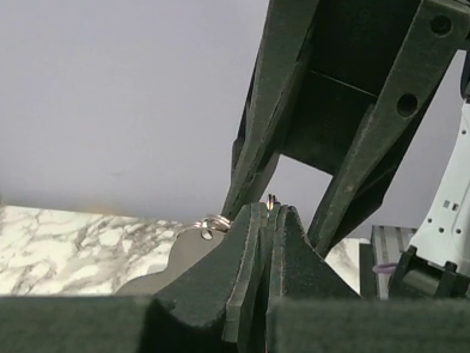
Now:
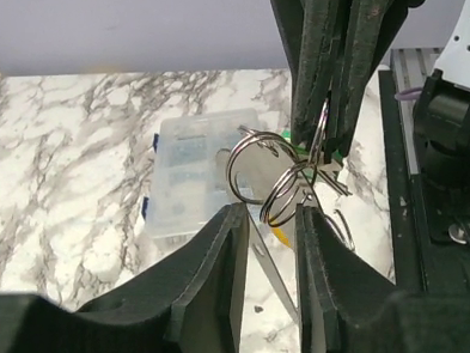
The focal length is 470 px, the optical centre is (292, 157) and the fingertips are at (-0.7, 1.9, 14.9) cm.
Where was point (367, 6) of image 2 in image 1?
[345, 184]
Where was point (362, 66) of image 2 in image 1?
[332, 223]
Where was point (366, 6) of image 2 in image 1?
[344, 183]
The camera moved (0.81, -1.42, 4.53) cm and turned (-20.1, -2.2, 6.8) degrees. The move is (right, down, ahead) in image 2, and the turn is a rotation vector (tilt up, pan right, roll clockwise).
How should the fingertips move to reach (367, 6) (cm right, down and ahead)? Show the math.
Same point in image 1: (345, 184)
Lens distortion: small
With the camera's turn undone = (345, 184) rotated by (20.1, 2.2, -6.8) degrees = (359, 7)
Shift in x = 359 − 367 = -8 px, too small to triangulate
Depth by eye ≈ 13.0 cm
Right of the camera = (x − centre x) × depth / focal length = (367 − 292) × 13.0 / 470 = 2.1 cm
Down from the camera = (y − centre y) × depth / focal length = (6 − 157) × 13.0 / 470 = -4.2 cm
From the fingertips = (right, down, depth) − fingertips = (2.1, -4.2, 13.0) − (-0.7, 1.9, 14.9) = (2.8, -6.1, -1.9) cm
Between the fingers? no
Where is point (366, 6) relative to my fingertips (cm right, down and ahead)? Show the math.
Same point in image 1: (344, 183)
Lens distortion: small
With the camera's turn undone = (344, 183) rotated by (20.1, 2.2, -6.8) degrees = (358, 6)
Shift in x = 358 − 366 = -8 px, too small to triangulate
Depth by eye ≈ 12.9 cm
Right of the camera = (x − centre x) × depth / focal length = (366 − 292) × 12.9 / 470 = 2.0 cm
Down from the camera = (y − centre y) × depth / focal length = (6 − 157) × 12.9 / 470 = -4.1 cm
From the fingertips = (right, down, depth) − fingertips = (2.0, -4.1, 12.9) − (-0.7, 1.9, 14.9) = (2.7, -6.0, -2.0) cm
Between the fingers? no
